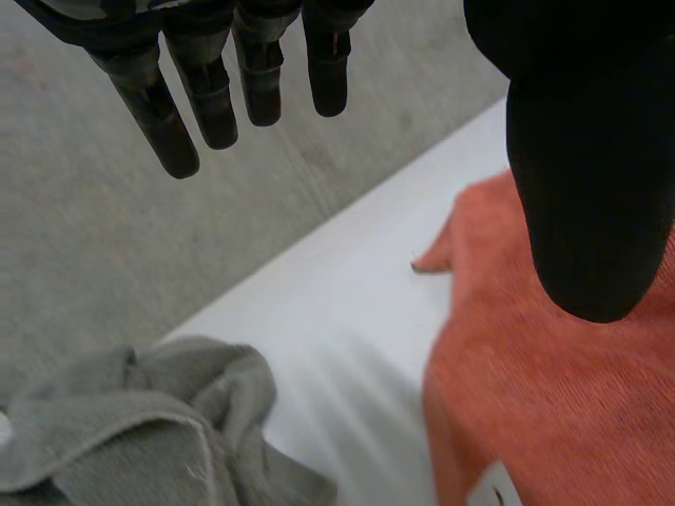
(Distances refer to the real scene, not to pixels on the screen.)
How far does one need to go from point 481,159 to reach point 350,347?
0.359m

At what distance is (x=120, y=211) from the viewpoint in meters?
0.601

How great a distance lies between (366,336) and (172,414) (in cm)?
17.8

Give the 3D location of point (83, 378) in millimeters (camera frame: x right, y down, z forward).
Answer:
(-207, 100, 334)

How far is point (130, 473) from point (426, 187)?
1.636 ft

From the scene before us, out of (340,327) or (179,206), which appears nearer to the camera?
(340,327)

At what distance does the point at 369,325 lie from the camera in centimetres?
37.6

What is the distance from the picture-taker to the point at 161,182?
61.4 cm

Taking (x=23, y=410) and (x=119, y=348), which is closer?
(x=23, y=410)

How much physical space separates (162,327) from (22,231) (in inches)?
9.15

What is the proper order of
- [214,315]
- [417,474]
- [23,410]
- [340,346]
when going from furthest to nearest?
[214,315]
[340,346]
[23,410]
[417,474]

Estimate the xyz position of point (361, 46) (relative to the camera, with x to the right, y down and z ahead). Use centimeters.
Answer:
(3.8, -35.0, 68.7)

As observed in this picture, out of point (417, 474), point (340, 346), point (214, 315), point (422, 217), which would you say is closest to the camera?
point (417, 474)

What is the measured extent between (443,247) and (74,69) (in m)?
0.534

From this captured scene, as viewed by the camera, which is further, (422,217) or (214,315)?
(214,315)

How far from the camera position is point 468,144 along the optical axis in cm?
66.5

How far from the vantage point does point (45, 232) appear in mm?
571

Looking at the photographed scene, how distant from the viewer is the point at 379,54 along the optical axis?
0.701m

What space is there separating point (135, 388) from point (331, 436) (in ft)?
0.585

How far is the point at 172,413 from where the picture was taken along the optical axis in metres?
0.235

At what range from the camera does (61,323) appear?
0.600m

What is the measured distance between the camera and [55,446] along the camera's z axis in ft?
0.842

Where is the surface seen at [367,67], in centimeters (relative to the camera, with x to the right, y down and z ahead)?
(4.9, -32.0, 69.8)
